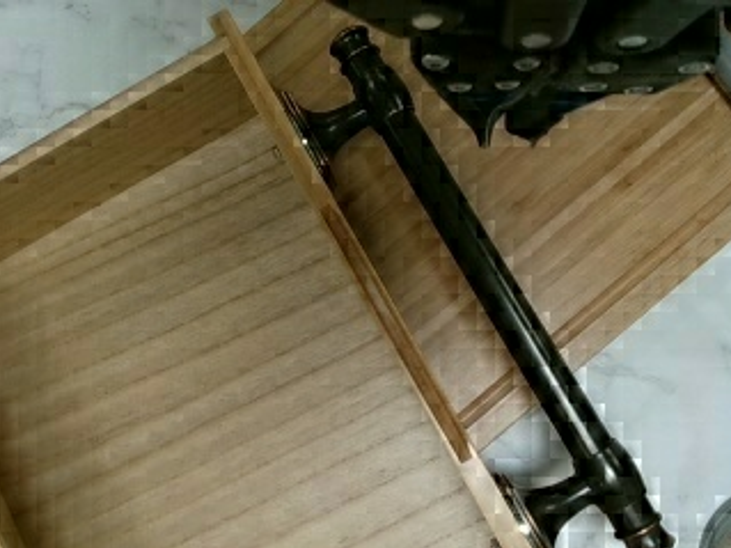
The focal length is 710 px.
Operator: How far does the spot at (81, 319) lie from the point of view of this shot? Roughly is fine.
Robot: It's about 43 cm away.
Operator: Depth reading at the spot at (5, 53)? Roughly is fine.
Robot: Approximately 48 cm.
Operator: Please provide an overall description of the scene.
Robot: An open, drawer-like wooden compartment with a long bar handle on its front panel occupies much of the view. Further wooden surfaces lie beneath and beyond the handle, and a pale, marble-patterned surface is visible around them. Part of a gripper extends into the view from the top edge.
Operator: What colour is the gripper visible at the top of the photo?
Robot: The gripper is predominantly black.
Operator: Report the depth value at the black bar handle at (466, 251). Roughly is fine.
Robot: It's roughly 36 cm from the lens.
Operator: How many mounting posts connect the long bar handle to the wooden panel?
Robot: Two mounting posts connect the handle to the wooden panel.
